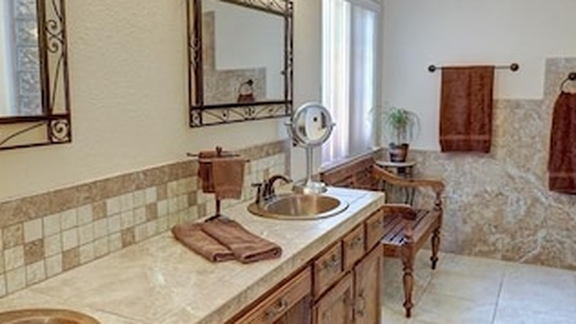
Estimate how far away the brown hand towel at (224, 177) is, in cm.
189.2
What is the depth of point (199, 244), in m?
1.696
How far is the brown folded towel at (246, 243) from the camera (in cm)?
169.3
